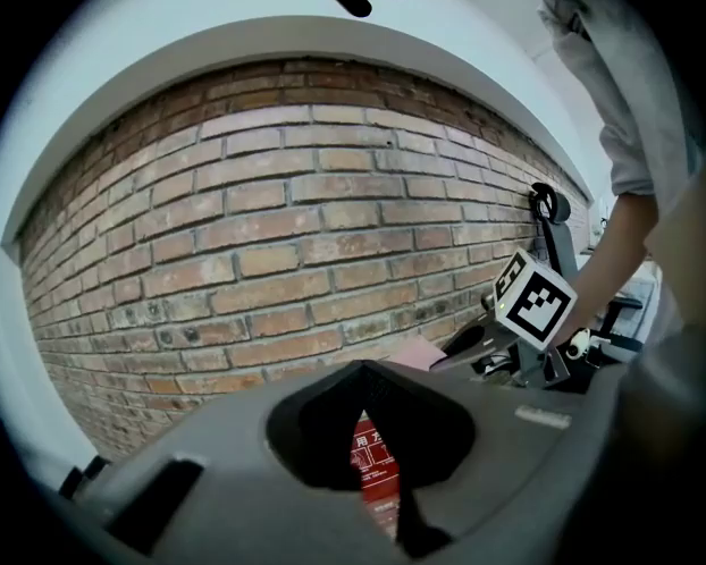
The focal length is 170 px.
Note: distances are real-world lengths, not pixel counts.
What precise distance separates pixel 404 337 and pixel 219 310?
1.321ft

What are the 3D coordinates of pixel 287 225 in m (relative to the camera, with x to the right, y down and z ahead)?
(-0.120, -0.105, 0.295)

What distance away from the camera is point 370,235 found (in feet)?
1.101

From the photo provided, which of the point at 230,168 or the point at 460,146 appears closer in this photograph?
the point at 230,168

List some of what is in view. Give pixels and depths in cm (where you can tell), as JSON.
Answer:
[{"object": "red box", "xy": [372, 461]}, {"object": "pink cloth", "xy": [414, 356], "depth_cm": 22.1}]

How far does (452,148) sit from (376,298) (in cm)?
46.5

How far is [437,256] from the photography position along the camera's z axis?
0.384 metres

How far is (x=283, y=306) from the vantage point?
0.314 m

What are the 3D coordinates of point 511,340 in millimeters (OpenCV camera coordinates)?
(174, 66, 143)

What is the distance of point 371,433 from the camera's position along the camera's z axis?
0.333 metres

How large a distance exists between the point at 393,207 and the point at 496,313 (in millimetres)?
283

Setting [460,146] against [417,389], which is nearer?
[417,389]

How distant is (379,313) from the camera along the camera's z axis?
366 mm

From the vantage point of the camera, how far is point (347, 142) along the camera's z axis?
296 mm

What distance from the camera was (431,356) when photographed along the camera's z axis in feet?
0.709

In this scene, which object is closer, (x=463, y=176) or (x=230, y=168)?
(x=230, y=168)

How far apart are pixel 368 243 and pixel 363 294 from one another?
0.342 ft

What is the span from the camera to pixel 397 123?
12.29 inches
